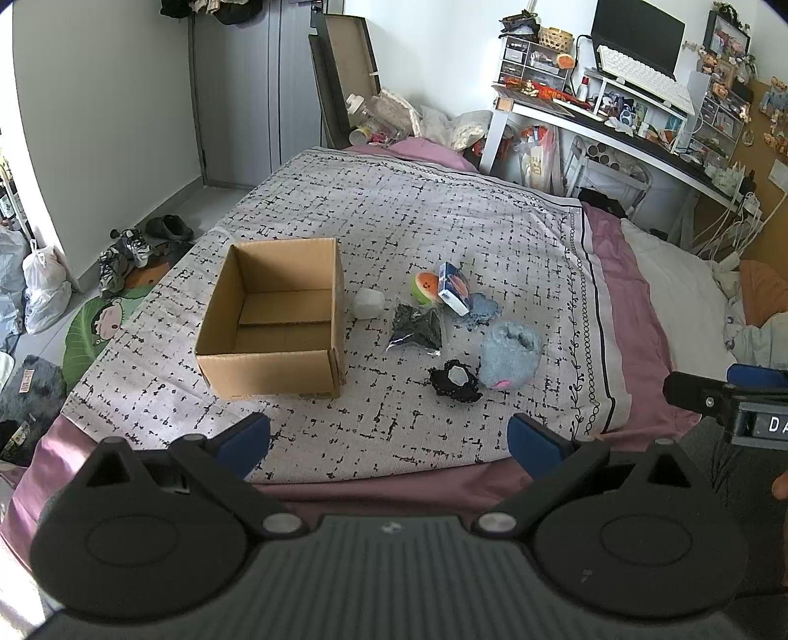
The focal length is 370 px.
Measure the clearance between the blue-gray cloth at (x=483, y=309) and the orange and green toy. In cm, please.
4
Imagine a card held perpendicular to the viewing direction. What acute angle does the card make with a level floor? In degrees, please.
43
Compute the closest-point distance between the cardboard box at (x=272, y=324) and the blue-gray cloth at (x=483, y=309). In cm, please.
17
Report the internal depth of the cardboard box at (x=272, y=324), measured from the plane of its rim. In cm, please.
9
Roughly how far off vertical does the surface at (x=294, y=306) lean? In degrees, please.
87
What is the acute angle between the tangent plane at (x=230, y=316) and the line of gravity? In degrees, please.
6
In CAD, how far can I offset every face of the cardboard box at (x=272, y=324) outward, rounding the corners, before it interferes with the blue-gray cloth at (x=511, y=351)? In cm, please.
16
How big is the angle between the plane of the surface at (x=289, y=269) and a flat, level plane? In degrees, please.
86
